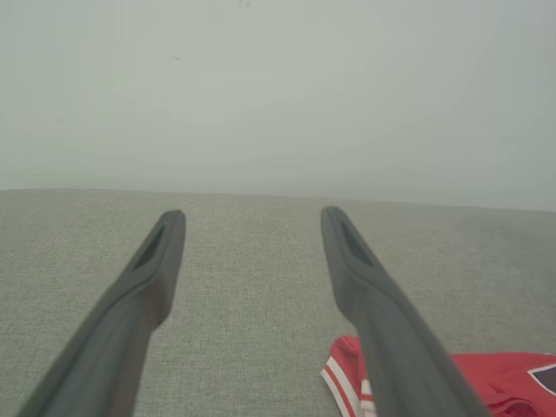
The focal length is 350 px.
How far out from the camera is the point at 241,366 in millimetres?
253

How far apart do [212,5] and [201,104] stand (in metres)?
0.159

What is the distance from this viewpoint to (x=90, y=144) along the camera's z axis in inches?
24.55

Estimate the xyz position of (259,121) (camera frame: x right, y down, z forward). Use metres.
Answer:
(-0.034, -0.161, 0.626)

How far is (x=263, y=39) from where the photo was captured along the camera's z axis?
21.86 inches

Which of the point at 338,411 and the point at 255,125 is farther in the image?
the point at 255,125

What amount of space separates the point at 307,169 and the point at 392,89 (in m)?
0.213

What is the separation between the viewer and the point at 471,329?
0.303 meters

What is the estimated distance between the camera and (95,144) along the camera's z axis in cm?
62.5

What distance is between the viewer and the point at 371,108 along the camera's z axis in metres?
0.633

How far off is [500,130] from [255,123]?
0.488 m

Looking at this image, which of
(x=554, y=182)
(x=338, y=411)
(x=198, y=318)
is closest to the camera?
(x=338, y=411)

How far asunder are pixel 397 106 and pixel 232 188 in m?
0.353

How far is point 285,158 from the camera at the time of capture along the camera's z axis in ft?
2.190

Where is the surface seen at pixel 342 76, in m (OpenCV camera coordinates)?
(0.113, -0.234, 0.597)

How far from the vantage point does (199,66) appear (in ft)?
1.862

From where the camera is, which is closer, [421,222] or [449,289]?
[449,289]

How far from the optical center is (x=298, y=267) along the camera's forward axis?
35.1cm

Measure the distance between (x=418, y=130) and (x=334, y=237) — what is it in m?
0.646

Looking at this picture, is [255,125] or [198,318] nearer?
[198,318]

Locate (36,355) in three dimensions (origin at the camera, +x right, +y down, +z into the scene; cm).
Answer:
(-17.3, 10.6, 24.2)

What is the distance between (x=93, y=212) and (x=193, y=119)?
0.265 metres

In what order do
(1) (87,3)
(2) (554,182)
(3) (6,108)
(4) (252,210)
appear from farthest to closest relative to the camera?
(2) (554,182) → (3) (6,108) → (1) (87,3) → (4) (252,210)
